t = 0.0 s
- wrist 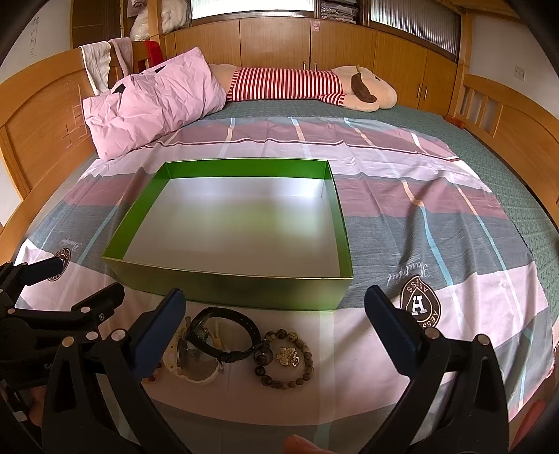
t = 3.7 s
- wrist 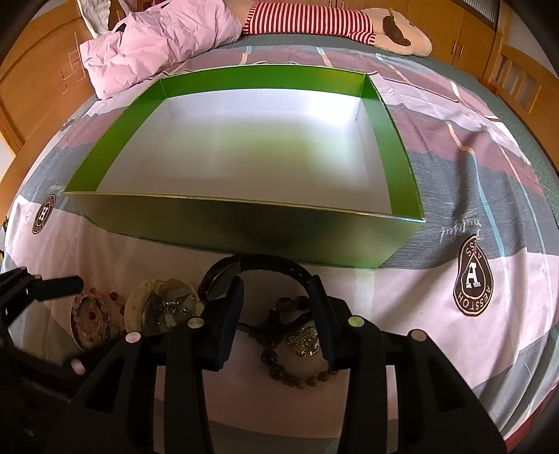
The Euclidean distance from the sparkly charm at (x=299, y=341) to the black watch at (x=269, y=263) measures 56 millimeters.
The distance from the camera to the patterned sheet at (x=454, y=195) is 184 millimeters.
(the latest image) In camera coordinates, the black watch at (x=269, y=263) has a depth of 132 millimeters.
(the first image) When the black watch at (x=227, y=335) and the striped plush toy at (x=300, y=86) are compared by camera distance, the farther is the striped plush toy.
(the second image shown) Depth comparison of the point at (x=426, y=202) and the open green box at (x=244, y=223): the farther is the point at (x=426, y=202).
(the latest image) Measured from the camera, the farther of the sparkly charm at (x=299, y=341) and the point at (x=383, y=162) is the point at (x=383, y=162).
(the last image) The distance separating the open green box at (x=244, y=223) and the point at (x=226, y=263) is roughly 31 millimeters.
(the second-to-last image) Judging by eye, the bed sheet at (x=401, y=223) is 318 millimeters from the camera.
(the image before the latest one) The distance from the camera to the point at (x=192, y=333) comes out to 162 millimeters.
